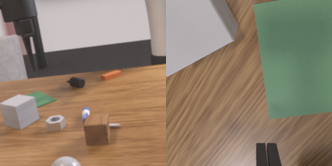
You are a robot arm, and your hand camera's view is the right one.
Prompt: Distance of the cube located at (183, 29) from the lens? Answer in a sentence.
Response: From where the picture was taken, the cube located at (183, 29) is about 12.8 cm away.

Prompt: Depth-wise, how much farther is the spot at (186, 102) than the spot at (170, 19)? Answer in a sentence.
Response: The front-to-back separation from the spot at (170, 19) back to the spot at (186, 102) is 8.3 cm.

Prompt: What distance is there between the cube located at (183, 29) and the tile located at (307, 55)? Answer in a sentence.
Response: The direct distance between the cube located at (183, 29) and the tile located at (307, 55) works out to 10.5 cm.

